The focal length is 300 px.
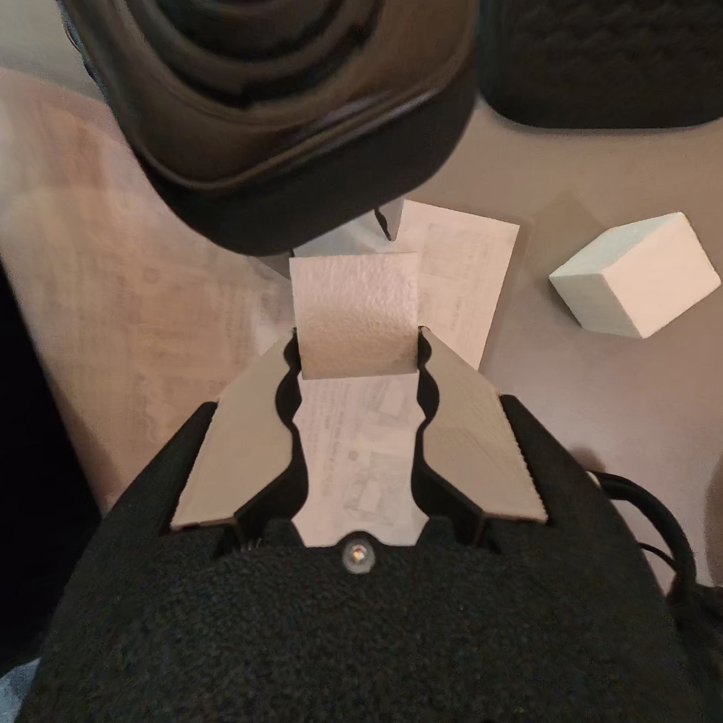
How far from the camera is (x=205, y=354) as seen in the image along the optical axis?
209mm

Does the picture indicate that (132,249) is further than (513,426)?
Yes

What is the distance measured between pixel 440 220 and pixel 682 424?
0.25 metres

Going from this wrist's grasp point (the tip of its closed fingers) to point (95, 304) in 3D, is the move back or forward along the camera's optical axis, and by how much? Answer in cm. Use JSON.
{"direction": "forward", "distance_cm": 3.8}

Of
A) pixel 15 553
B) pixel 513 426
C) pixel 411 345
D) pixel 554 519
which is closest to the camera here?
pixel 554 519

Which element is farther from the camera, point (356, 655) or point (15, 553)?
point (15, 553)

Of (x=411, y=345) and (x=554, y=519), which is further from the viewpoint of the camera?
(x=411, y=345)

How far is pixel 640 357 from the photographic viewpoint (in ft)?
0.75

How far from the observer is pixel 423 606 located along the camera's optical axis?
0.05 meters

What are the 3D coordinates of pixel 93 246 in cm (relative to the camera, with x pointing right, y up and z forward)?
(-16.2, 7.0, 18.3)

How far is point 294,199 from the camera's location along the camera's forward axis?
0.125 ft

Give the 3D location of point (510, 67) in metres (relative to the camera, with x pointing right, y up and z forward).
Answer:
(0.084, 0.165, 0.171)

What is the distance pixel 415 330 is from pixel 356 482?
0.17 m

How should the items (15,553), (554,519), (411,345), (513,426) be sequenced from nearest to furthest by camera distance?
(554,519), (513,426), (411,345), (15,553)

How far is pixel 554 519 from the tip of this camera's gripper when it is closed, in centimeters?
11.0

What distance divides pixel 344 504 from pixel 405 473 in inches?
2.24

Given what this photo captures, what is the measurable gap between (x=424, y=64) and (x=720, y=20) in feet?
0.92

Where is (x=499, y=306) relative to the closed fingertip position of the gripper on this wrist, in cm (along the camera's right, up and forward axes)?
(10.0, 2.6, 6.5)

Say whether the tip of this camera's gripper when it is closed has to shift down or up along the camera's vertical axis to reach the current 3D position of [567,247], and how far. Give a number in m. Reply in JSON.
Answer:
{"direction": "up", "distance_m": 0.065}

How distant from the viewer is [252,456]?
2.90 inches

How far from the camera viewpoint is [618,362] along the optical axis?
9.03 inches

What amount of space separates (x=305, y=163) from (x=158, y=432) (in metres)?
0.24

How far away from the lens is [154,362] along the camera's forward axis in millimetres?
205

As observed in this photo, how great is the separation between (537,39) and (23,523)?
411 mm

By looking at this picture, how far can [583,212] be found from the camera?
0.672 feet

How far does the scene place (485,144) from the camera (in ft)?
0.64

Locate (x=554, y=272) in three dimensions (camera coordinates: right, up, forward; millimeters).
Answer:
(134, 61, 210)
